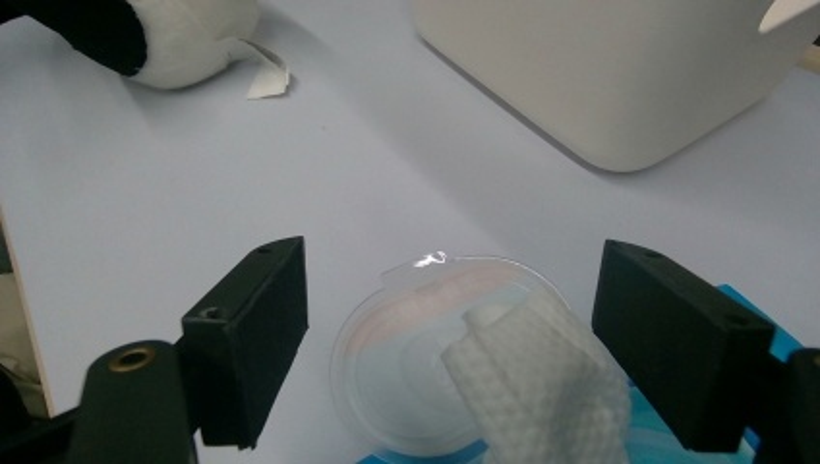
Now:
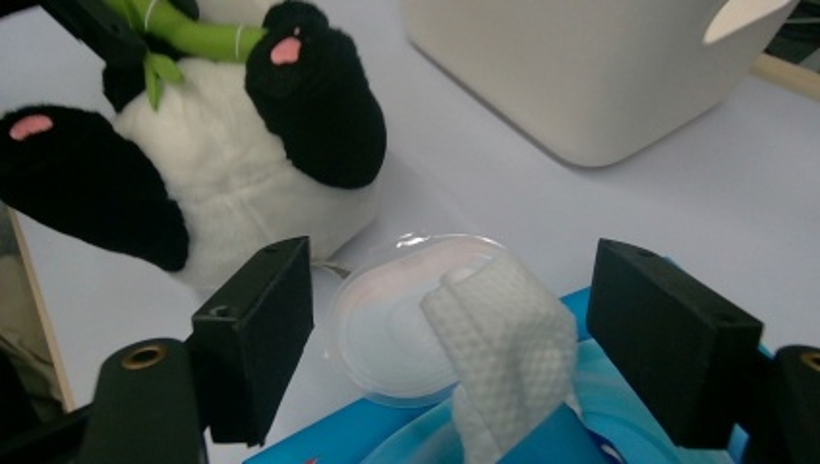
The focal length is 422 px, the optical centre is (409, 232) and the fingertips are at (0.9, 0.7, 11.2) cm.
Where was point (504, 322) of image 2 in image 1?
[545, 383]
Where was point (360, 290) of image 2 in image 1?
[370, 325]
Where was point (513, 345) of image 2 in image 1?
[556, 410]
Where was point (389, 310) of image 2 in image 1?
[404, 348]
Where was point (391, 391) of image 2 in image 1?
[407, 449]
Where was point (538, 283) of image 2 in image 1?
[580, 325]
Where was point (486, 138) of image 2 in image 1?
[503, 141]
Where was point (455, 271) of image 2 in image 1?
[482, 308]
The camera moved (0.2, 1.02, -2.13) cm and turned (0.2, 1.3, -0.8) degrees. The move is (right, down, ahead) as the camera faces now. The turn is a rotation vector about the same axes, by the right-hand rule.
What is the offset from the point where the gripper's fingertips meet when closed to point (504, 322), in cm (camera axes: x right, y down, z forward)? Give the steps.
Match in image 1: (545, 383)
Lens distortion: small
With the camera's turn undone = (545, 383) rotated by (-0.2, -1.3, 0.8) degrees = (533, 385)
Parallax in y = 385 - 322 = 63 px
Pixels from centre = 385 - 232 = 153 px
Depth = (focal length * move down - pixels from centre * move ahead) / parallax = (422 * 1.02 - 153 * (-2.13)) / 63 = (430.44 - (-325.89)) / 63 = 756.33 / 63 = 12.0 cm
Right of the camera = (x - centre x) * depth / focal length = (504 - 409) * 12.0 / 422 = 2.7 cm
Down from the camera = (y - centre y) * depth / focal length = (322 - 232) * 12.0 / 422 = 2.6 cm
From the fingertips = (right, down, depth) - fingertips = (2.7, 2.6, 12.0) - (0.9, 0.7, 11.2) = (1.8, 1.9, 0.8) cm
Would closing now pinch that exact spot? no
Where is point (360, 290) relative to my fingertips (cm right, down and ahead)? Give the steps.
Match in image 1: (370, 325)
Lens distortion: small
With the camera's turn undone = (370, 325) rotated by (-0.2, -1.3, 0.8) degrees = (359, 326)
Parallax in y = 326 - 290 = 36 px
Pixels from centre = 326 - 232 = 94 px
Depth = (focal length * move down - pixels from centre * move ahead) / parallax = (422 * 1.02 - 94 * (-2.13)) / 36 = (430.44 - (-200.22)) / 36 = 630.66 / 36 = 17.5 cm
Right of the camera = (x - centre x) * depth / focal length = (360 - 409) * 17.5 / 422 = -2.0 cm
Down from the camera = (y - centre y) * depth / focal length = (290 - 232) * 17.5 / 422 = 2.4 cm
From the fingertips = (right, down, depth) - fingertips = (-2.0, 2.4, 17.5) - (0.9, 0.7, 11.2) = (-2.9, 1.7, 6.3) cm
Would closing now pinch that exact spot? no
